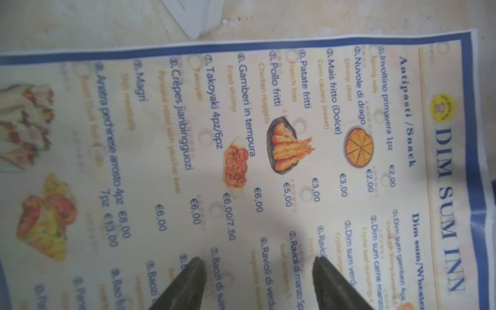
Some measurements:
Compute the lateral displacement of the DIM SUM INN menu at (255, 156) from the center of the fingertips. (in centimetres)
0.1 to the right
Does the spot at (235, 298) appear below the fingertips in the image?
yes
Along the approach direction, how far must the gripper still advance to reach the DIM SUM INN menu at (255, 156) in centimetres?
2.1
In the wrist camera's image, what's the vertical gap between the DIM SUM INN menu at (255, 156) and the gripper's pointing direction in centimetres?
5.0 up
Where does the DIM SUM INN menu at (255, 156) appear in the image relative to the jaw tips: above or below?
above
